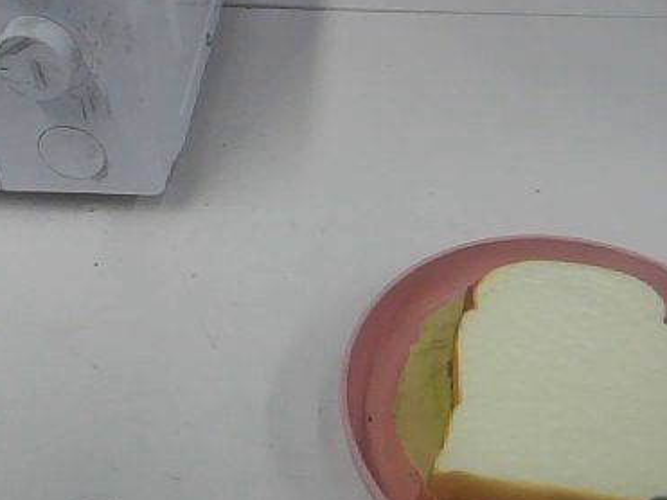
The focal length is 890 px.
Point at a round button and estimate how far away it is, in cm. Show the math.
Location: (71, 151)
Endpoints: (40, 152), (105, 152)
Size in the image = 105 - 40 = 65 px
True size ~ 3.5 cm
Distance from the camera = focal length * true size / size in the image = 890 * 3.5 / 65 = 47.9 cm
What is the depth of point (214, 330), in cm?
46.8
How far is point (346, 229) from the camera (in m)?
0.52
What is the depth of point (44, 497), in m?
0.40
